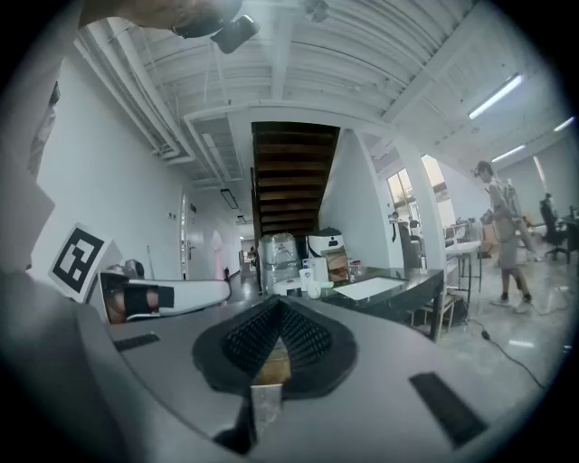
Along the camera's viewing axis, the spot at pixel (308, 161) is 208 cm out.
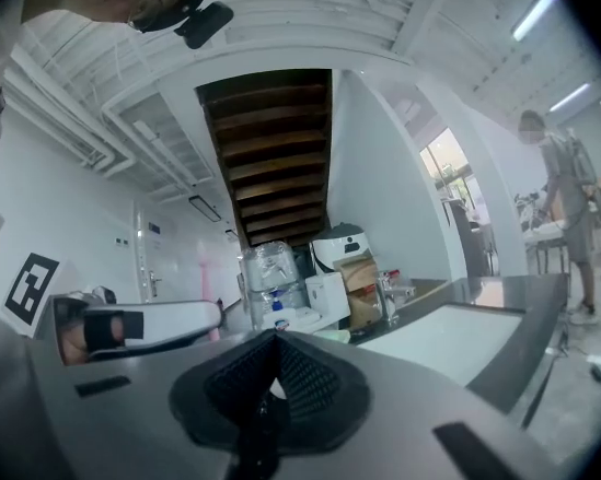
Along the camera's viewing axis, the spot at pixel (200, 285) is 283 cm out.
